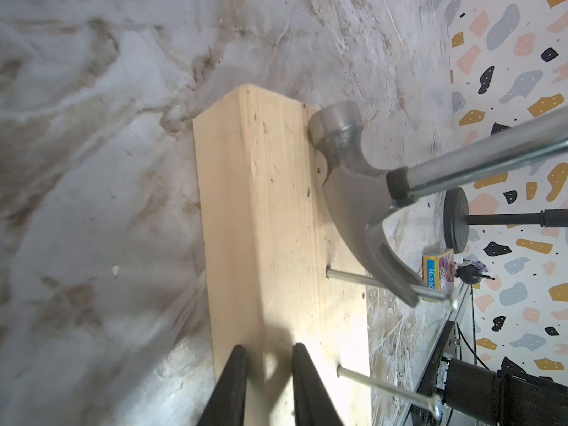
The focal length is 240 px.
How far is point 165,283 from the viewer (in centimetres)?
9.8

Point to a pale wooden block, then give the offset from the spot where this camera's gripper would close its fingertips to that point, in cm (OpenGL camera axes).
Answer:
[264,221], offset (-0.1, 5.0, 0.5)

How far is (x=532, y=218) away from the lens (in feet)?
1.281

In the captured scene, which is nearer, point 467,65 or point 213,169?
point 213,169

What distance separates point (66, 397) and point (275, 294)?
0.253 feet

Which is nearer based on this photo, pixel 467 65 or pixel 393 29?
pixel 393 29

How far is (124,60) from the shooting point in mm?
90

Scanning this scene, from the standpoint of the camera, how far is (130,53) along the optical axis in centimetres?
9.1

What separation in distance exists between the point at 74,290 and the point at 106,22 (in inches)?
3.60

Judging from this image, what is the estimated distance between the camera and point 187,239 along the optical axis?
105mm

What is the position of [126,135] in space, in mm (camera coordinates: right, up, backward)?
(-61, 28, -89)

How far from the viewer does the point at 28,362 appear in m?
0.068

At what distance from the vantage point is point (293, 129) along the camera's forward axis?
0.101m

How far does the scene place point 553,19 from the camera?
17.45 inches

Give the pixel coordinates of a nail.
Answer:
(355, 279)

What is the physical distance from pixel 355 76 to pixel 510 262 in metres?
0.583

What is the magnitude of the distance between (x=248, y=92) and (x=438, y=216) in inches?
16.32

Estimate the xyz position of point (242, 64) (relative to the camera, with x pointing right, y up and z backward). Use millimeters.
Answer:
(-23, 75, -130)

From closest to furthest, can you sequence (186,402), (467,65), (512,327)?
(186,402) → (467,65) → (512,327)
